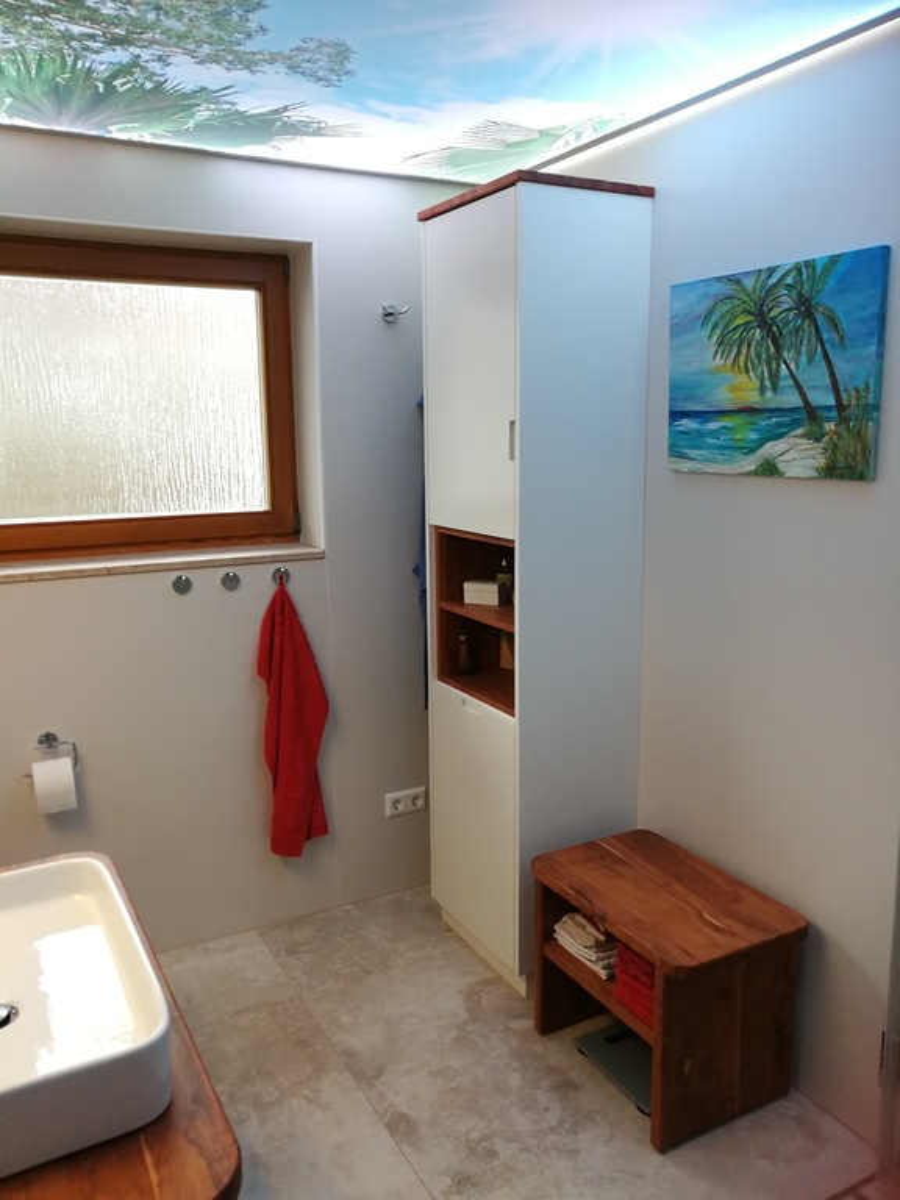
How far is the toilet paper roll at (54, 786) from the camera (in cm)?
255.5
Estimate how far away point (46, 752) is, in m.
2.53
